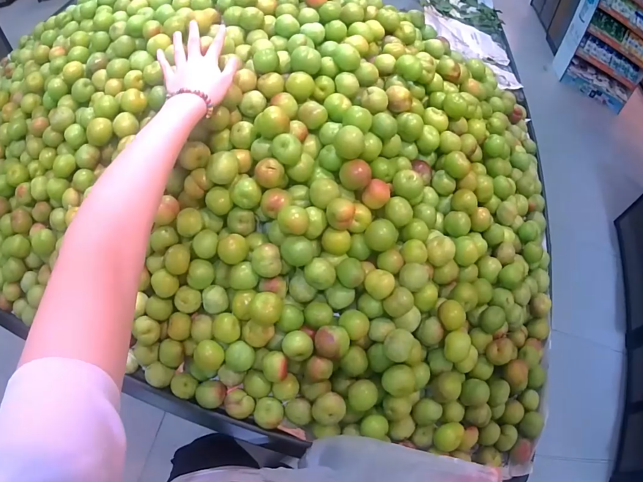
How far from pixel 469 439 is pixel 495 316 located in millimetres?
170

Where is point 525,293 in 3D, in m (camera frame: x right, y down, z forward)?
(0.321, 0.075, 0.520)

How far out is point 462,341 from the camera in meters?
0.44

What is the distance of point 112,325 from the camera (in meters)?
0.22

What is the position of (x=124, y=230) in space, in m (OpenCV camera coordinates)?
(-0.151, -0.009, 0.263)

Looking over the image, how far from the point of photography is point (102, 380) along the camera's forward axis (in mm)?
175

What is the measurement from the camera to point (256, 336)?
1.503ft

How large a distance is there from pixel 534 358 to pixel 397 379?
0.24m

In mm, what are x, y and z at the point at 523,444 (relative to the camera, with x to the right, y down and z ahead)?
(319, 289, 443)

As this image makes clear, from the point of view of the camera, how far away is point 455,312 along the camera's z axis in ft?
1.52

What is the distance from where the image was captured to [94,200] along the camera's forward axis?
0.25 metres

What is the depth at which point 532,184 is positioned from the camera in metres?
0.60

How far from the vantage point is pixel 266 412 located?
0.45m

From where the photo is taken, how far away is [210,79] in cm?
43.1
